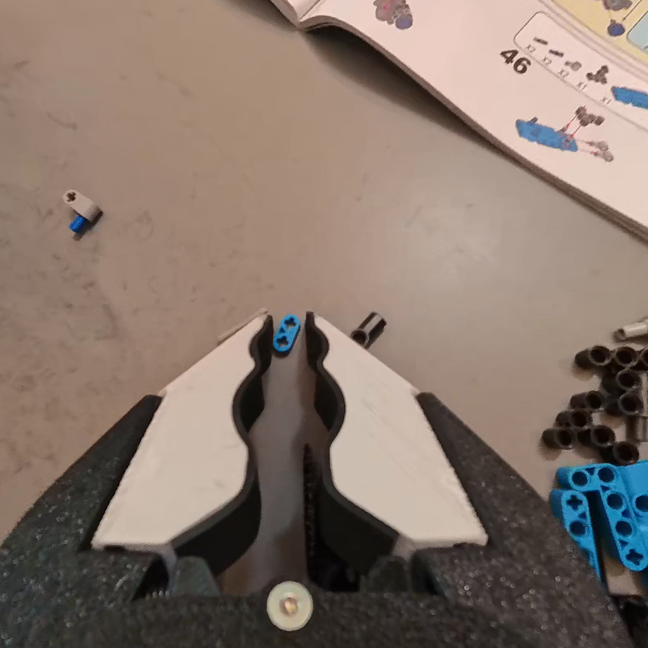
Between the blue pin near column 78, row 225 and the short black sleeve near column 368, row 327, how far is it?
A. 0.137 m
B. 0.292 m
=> A
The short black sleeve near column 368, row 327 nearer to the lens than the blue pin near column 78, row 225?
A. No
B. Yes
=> B
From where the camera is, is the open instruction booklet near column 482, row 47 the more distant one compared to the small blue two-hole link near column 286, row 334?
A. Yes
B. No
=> A
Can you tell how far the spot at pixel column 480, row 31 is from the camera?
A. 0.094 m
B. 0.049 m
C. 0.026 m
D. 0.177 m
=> D
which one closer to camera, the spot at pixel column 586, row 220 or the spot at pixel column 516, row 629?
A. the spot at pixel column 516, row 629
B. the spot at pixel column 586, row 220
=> A
